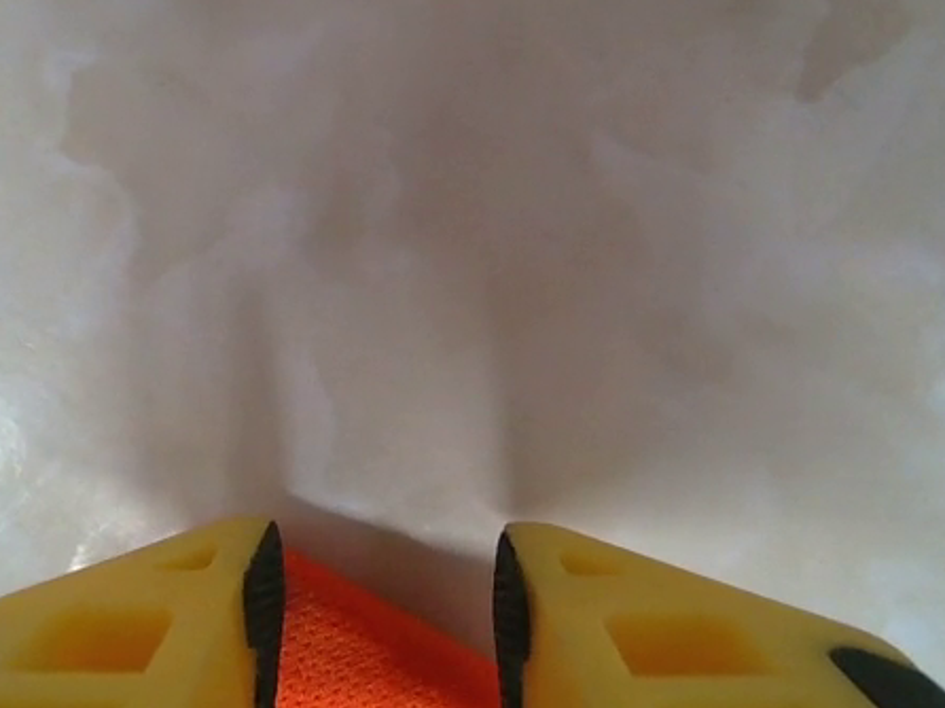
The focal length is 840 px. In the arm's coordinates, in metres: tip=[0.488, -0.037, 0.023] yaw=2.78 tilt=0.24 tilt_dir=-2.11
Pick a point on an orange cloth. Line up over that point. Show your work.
Orange cloth: pixel (369, 681)
Spot straight below the gripper: (386, 520)
Offset right in the picture: about -0.003 m
Offset up in the picture: about -0.021 m
Picture right, in the arm's axes = (cos(yaw), sin(yaw)) = (cos(2.78), sin(2.78)) = (-0.935, 0.354)
Picture up, in the arm's axes = (-sin(yaw), cos(yaw)) = (-0.354, -0.935)
Move = offset right * picture right + offset up * picture up = -0.003 * (-0.935, 0.354) + (-0.021) * (-0.354, -0.935) = (0.010, 0.019) m
Target = tip + move = (0.488, -0.037) + (0.010, 0.019) = (0.498, -0.018) m
Distance to move = sqrt(0.010^2 + 0.019^2) = 0.021 m
Already lined up (within 0.02 m)? 0.021 >= 0.02, so no
